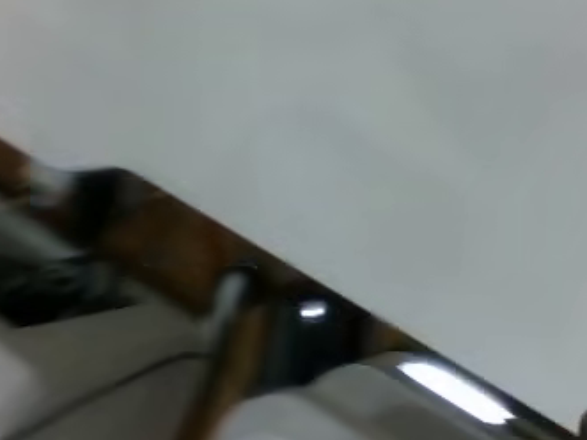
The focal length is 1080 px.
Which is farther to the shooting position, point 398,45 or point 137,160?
point 137,160

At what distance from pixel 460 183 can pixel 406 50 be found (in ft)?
0.26

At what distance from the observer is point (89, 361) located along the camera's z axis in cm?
92.7

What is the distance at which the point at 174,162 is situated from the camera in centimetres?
65.3

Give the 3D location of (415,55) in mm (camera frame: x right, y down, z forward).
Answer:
(67, -90, 583)

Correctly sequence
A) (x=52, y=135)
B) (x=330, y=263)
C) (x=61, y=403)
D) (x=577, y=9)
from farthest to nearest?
(x=61, y=403), (x=52, y=135), (x=330, y=263), (x=577, y=9)

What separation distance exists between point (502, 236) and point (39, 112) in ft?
1.02

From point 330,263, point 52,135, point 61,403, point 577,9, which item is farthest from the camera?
point 61,403

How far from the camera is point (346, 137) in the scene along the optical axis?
60.3 centimetres

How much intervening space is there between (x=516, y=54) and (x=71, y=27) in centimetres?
28.6

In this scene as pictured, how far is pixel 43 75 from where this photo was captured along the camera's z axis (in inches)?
27.31

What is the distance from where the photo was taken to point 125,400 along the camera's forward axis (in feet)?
3.24

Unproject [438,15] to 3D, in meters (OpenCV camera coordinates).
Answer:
(0.078, -0.111, 0.576)

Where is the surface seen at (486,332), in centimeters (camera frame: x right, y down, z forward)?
(10.3, 6.0, 57.0)

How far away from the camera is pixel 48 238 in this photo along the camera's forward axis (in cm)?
120.4

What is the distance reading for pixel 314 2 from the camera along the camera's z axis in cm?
60.9

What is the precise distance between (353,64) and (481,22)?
76 mm

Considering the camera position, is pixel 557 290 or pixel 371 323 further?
pixel 371 323

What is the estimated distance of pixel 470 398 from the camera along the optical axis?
22.94 inches

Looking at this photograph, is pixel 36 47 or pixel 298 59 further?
pixel 36 47

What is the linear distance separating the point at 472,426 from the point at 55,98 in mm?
328

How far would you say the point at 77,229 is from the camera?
120.7cm

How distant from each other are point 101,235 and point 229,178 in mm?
586
